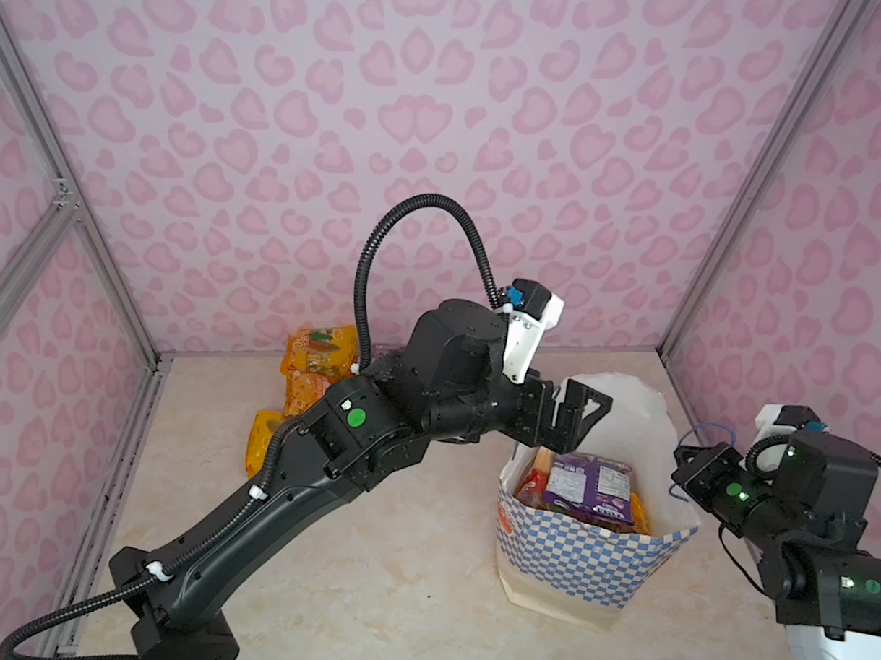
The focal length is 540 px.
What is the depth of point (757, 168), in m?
0.931
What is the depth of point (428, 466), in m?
1.039
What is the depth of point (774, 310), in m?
0.958
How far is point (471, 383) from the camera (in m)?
0.438
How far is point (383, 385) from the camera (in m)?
0.466
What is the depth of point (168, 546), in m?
0.434
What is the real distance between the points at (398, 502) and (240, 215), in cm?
60.5
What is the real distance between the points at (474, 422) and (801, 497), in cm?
29.9
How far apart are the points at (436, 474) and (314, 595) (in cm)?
31.4
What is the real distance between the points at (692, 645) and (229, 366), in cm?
101.0
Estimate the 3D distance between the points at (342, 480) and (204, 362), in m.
0.905
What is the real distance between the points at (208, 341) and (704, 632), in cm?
110.6
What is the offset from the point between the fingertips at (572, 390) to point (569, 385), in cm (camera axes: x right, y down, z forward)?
-3.4, -0.3, -8.8
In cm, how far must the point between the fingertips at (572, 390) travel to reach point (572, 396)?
9.6
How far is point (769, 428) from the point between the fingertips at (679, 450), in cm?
11.2
